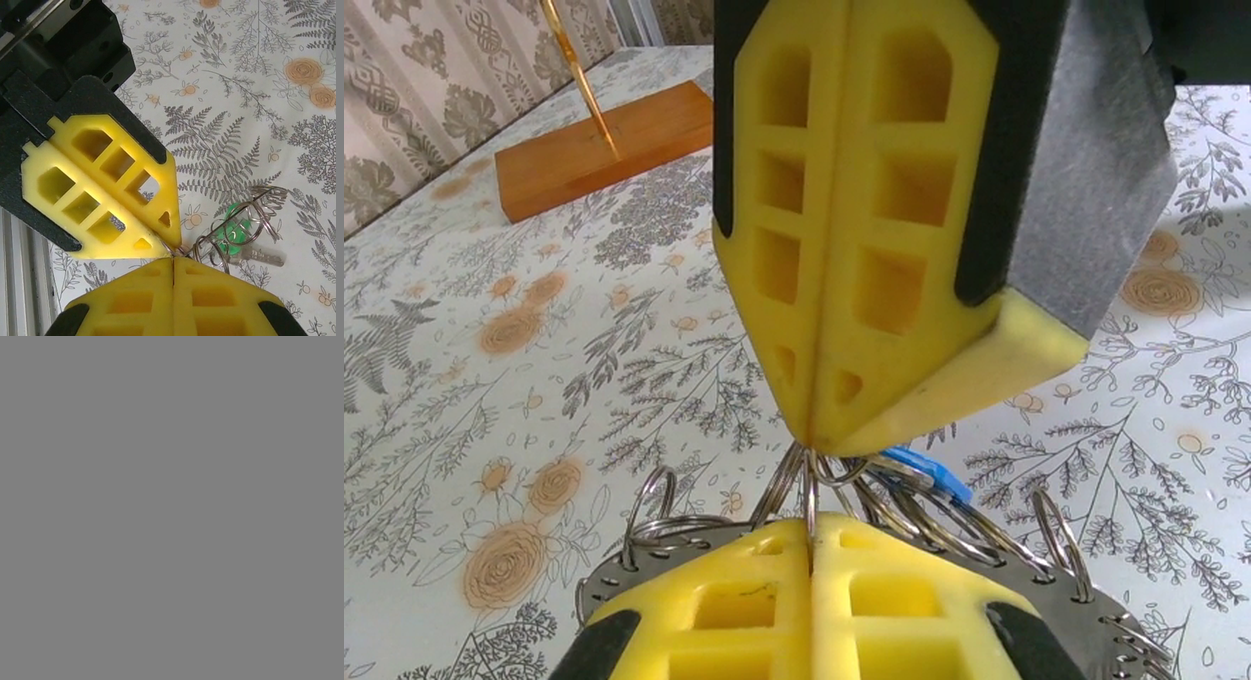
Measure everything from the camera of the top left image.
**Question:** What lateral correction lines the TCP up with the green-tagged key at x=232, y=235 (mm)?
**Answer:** For the green-tagged key at x=232, y=235: 55 mm right.

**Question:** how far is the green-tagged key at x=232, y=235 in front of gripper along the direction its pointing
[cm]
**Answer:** About 12.5 cm.

